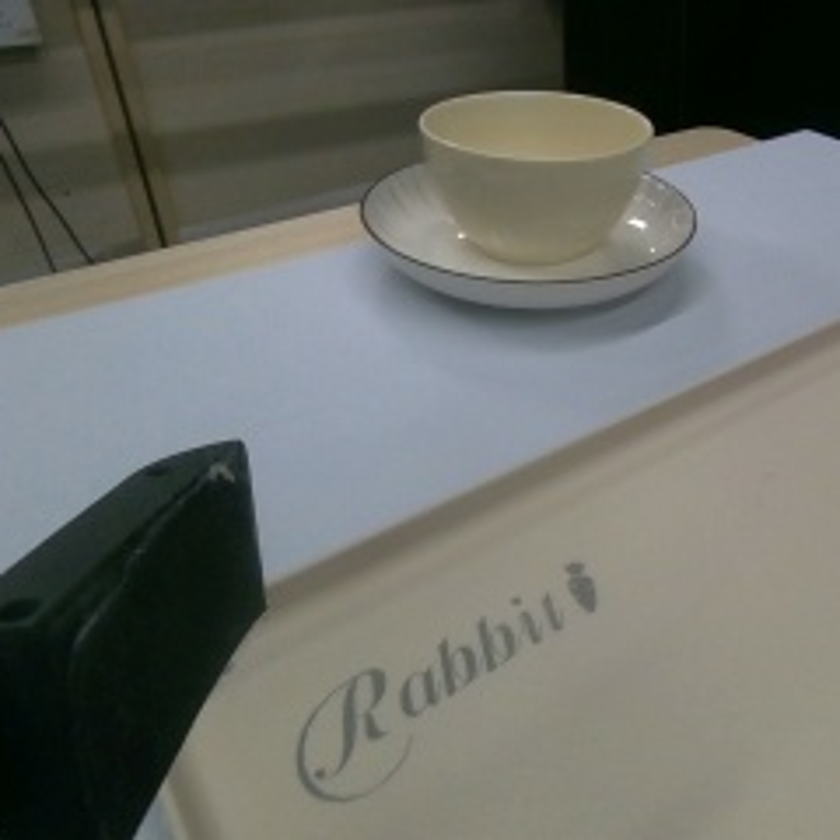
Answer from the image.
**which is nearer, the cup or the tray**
Pretty sure it's the tray.

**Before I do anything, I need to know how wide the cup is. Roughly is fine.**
I'd estimate 0.10 metres.

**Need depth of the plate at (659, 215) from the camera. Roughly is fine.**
It's 0.43 metres away.

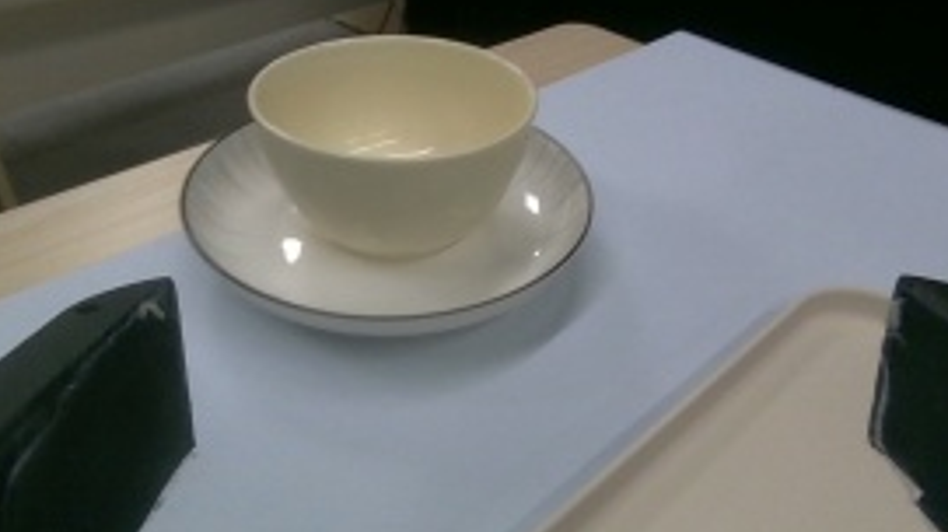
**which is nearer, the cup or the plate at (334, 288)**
Pretty sure it's the plate.

